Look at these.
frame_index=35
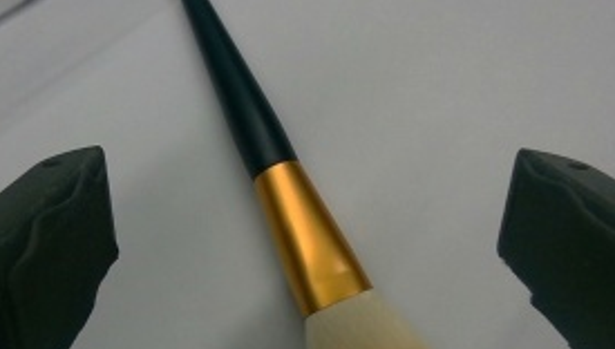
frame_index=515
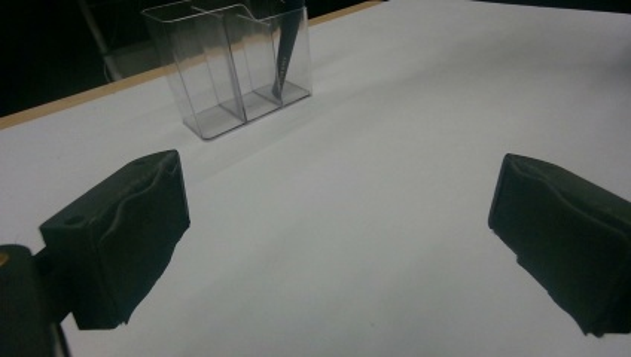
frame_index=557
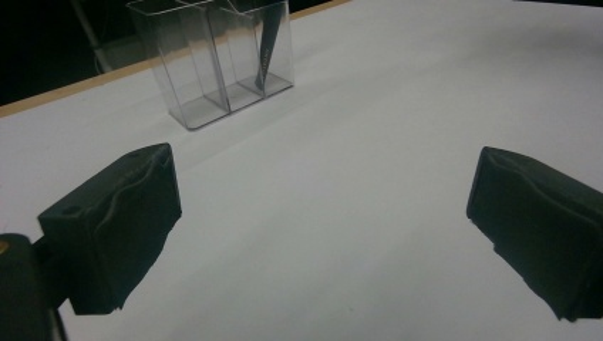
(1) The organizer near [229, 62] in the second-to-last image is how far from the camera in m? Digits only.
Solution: 0.266
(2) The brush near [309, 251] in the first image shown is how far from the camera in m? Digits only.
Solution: 0.149
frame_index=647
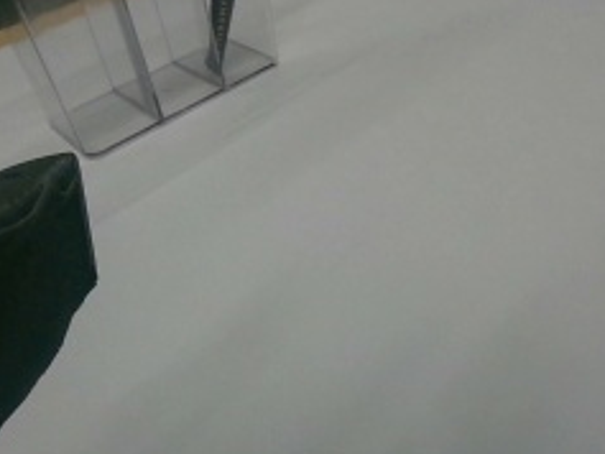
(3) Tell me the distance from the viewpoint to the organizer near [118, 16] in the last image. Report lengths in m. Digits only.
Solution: 0.252
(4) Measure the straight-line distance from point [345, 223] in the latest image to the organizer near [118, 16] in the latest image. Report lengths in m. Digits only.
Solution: 0.142
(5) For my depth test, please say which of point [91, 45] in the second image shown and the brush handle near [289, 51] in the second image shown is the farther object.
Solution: point [91, 45] in the second image shown
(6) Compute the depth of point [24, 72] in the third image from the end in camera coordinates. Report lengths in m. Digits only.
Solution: 1.605
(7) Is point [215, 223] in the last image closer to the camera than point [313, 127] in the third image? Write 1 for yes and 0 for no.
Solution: 1
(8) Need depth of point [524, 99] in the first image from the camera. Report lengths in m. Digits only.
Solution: 0.198
